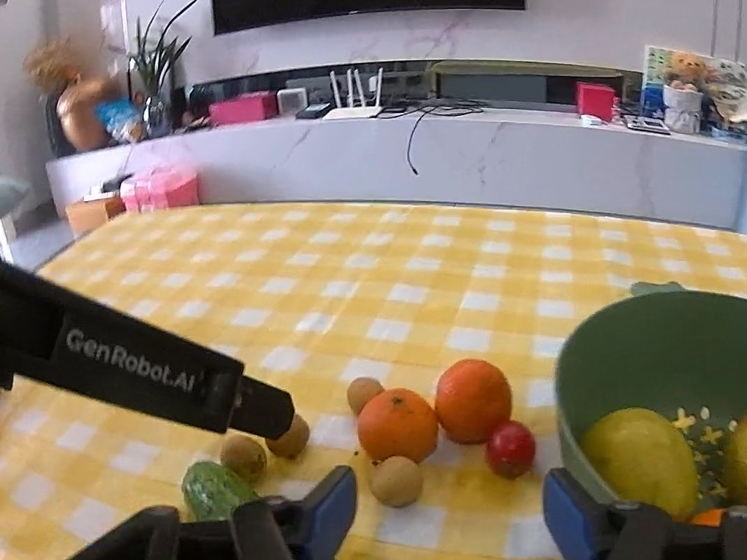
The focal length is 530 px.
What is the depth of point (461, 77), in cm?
181.3
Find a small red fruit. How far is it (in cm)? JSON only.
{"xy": [511, 446], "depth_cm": 27.6}
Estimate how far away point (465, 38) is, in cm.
169.2
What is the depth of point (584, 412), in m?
0.261
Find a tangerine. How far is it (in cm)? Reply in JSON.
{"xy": [472, 390], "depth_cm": 29.0}
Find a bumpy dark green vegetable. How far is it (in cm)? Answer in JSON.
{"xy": [215, 490], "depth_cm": 22.9}
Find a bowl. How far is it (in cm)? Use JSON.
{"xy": [667, 348], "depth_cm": 29.4}
